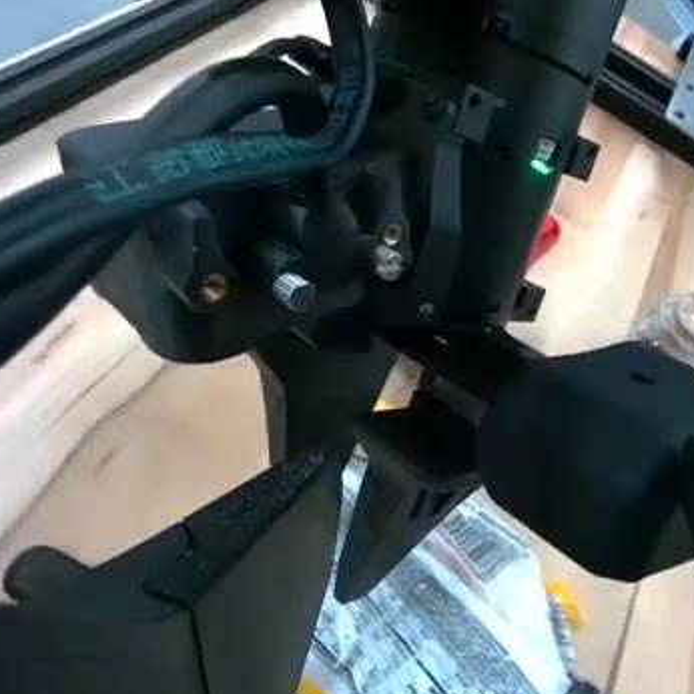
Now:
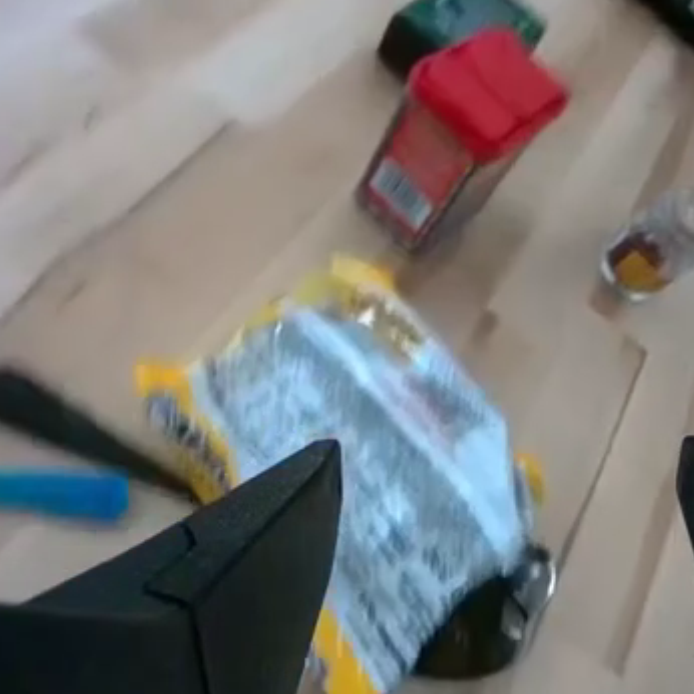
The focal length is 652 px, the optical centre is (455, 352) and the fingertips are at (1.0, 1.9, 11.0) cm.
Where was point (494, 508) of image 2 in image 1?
[534, 650]
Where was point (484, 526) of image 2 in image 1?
[525, 669]
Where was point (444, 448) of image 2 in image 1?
[477, 589]
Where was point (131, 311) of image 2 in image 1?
[162, 472]
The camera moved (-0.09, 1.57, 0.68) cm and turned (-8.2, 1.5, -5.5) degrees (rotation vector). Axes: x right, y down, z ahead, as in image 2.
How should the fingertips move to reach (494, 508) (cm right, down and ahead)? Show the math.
Match in image 1: (534, 650)
Lens distortion: small
Without the rotation = (534, 650) rotated by (8.2, -1.5, 5.5) degrees = (490, 548)
Shift in y = 548 - 508 = 40 px
Pixels from centre = 548 - 352 = 196 px
Depth = (focal length · move down - pixels from centre · move ahead) / shift = (652 · 1.57 - 196 · 0.68) / 40 = (1023.64 - 133.28) / 40 = 890.36 / 40 = 22.3 cm
Right of the camera = (x - centre x) · depth / focal length = (494 - 455) · 22.3 / 652 = 1.3 cm
Down from the camera = (y - centre y) · depth / focal length = (508 - 352) · 22.3 / 652 = 5.3 cm
From the fingertips = (right, down, depth) - fingertips = (1.3, 5.3, 22.3) - (1.0, 1.9, 11.0) = (0.3, 3.4, 11.3) cm
Between the fingers? no
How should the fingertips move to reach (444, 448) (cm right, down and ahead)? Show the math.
Match in image 1: (477, 589)
Lens distortion: small
Without the rotation = (477, 589) rotated by (8.2, -1.5, 5.5) degrees = (442, 488)
Shift in y = 488 - 448 = 40 px
Pixels from centre = 488 - 352 = 136 px
Depth = (focal length · move down - pixels from centre · move ahead) / shift = (652 · 1.57 - 136 · 0.68) / 40 = (1023.64 - 92.48) / 40 = 931.16 / 40 = 23.3 cm
Right of the camera = (x - centre x) · depth / focal length = (444 - 455) · 23.3 / 652 = -0.4 cm
Down from the camera = (y - centre y) · depth / focal length = (448 - 352) · 23.3 / 652 = 3.4 cm
From the fingertips = (right, down, depth) - fingertips = (-0.4, 3.4, 23.3) - (1.0, 1.9, 11.0) = (-1.4, 1.5, 12.3) cm
Between the fingers? no
